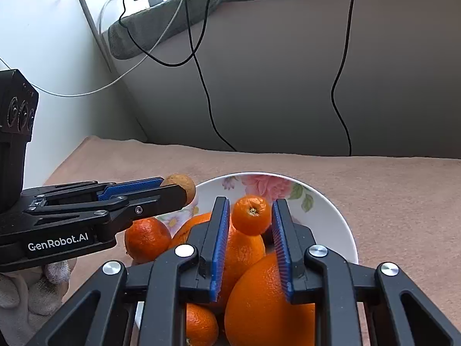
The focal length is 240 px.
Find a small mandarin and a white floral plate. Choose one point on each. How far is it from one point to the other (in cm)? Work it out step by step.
Small mandarin: pixel (251, 214), depth ~ 12.8 cm
White floral plate: pixel (328, 210), depth ~ 17.2 cm
Difference in the image plane ~ 6.1 cm
Depth difference = 17.2 - 12.8 = 4.4 cm
Distance = sqrt(difference in the image plane**2 + depth difference**2) = sqrt(6.1**2 + 4.4**2) = 7.5 cm
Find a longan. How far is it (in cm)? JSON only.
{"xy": [190, 188], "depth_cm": 16.9}
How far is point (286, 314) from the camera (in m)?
0.08
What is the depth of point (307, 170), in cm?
24.4
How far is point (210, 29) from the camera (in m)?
0.34
